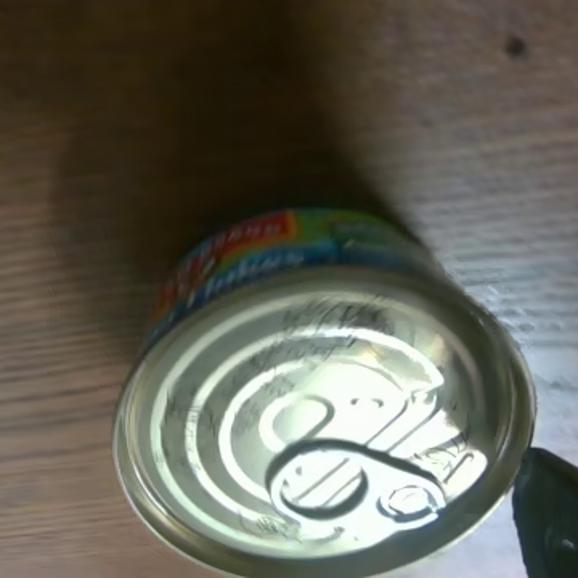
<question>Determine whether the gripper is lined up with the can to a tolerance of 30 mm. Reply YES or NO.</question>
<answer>YES</answer>
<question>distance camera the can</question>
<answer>93 mm</answer>
